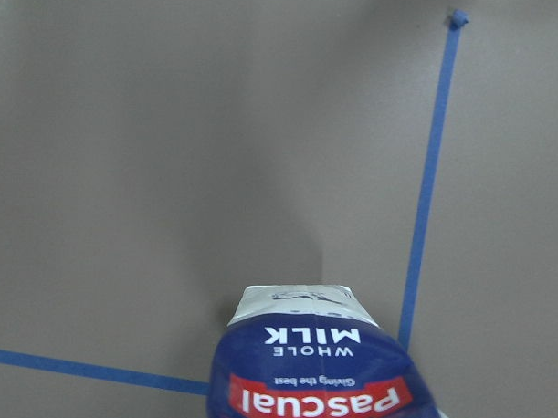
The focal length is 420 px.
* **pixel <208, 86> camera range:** 33.8 cm
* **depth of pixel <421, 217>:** 34.4 cm
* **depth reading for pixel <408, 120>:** 34.5 cm
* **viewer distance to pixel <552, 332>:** 34.8 cm
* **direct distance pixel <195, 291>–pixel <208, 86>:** 16.2 cm
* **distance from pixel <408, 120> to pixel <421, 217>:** 7.9 cm
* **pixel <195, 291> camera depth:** 33.3 cm
